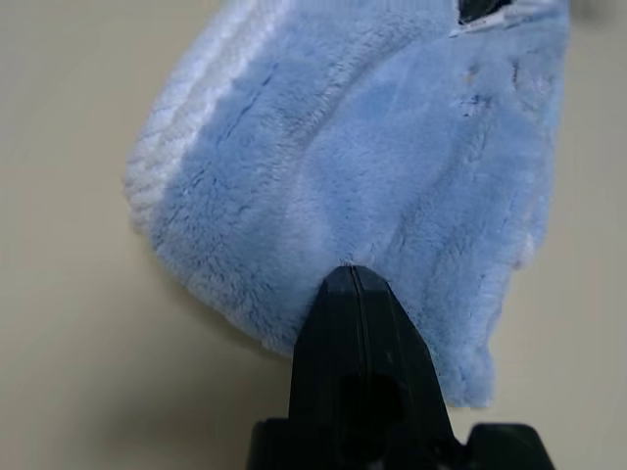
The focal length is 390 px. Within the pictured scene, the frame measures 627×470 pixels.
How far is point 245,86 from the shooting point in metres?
0.12

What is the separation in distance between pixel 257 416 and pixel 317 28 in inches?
5.23

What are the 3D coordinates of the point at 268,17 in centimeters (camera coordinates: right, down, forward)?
(-1.6, -7.7, 13.4)

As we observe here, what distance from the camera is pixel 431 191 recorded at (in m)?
0.14

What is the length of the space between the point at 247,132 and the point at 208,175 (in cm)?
1.9

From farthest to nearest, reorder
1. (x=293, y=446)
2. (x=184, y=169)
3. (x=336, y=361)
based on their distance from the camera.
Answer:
(x=184, y=169) > (x=336, y=361) > (x=293, y=446)

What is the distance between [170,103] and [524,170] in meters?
0.12

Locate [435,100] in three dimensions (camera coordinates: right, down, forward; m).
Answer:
(0.047, -0.053, 0.149)

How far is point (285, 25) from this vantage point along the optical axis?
13.4 cm

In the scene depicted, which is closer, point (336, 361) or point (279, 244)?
point (336, 361)

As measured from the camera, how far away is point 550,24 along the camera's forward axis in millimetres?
162

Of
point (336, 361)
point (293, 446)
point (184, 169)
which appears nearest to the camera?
point (293, 446)

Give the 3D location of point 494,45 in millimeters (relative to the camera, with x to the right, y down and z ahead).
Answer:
(74, -80, 159)

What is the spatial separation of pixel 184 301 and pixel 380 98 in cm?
10.3

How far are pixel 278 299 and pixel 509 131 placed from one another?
10.8 cm

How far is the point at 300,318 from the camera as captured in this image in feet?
0.38

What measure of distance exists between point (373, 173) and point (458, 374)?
0.228 ft

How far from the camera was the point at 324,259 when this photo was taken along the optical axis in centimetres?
12.0

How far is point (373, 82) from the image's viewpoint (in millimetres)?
143

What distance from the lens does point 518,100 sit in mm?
151

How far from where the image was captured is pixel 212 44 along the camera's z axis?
13.1 centimetres

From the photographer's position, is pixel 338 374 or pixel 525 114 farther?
pixel 525 114

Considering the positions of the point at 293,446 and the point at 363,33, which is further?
the point at 363,33
